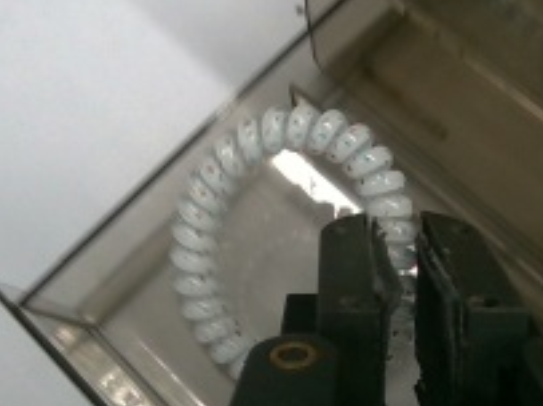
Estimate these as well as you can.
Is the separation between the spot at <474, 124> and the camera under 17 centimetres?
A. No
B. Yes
B. Yes
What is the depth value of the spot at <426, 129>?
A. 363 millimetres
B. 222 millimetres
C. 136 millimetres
C. 136 millimetres
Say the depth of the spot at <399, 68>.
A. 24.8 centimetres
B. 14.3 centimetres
B. 14.3 centimetres
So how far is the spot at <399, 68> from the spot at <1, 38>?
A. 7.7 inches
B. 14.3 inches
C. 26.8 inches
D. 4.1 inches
D. 4.1 inches
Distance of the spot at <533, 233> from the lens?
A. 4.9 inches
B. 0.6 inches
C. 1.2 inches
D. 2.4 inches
A. 4.9 inches
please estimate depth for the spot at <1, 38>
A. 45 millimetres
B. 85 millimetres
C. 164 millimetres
C. 164 millimetres
